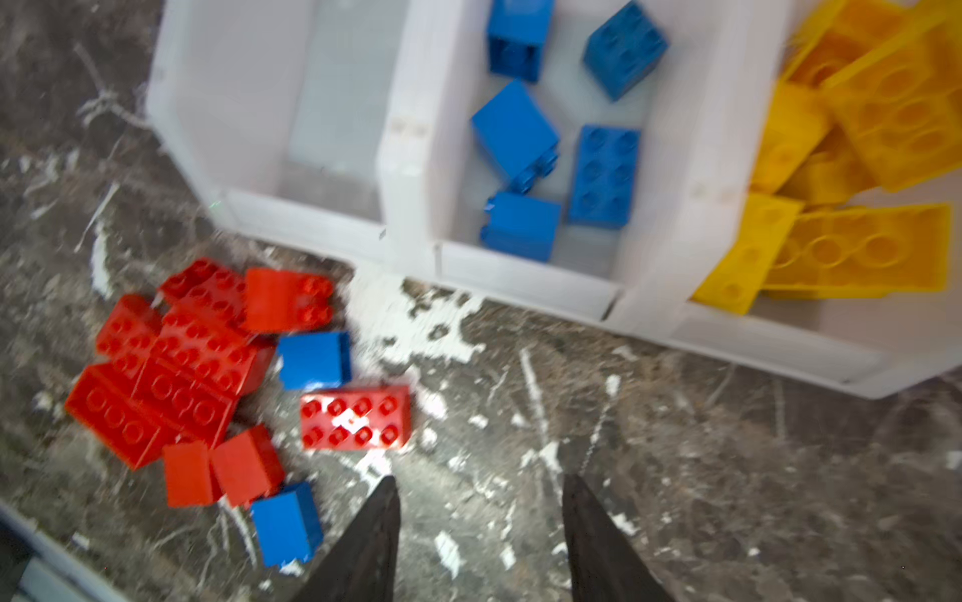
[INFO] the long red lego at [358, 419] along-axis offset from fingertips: 8.9 cm
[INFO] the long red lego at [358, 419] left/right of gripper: left
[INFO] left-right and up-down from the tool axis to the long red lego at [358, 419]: left: 7.2 cm and down: 6.2 cm
